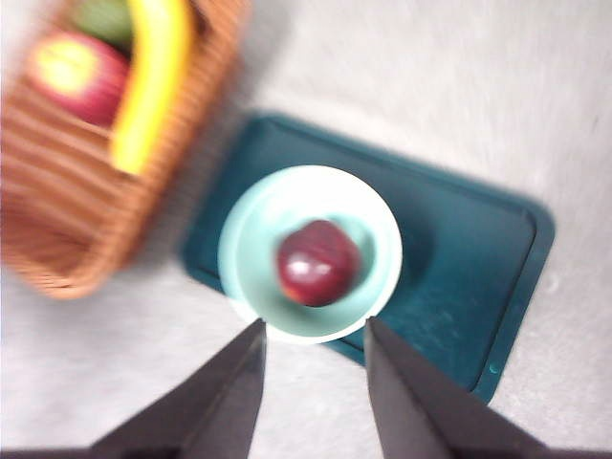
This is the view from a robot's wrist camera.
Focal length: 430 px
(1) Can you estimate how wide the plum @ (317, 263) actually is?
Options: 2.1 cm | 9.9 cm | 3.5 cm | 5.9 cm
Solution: 5.9 cm
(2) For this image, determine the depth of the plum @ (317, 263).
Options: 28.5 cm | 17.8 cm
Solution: 28.5 cm
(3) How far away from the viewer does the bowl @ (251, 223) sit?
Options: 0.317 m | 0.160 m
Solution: 0.317 m
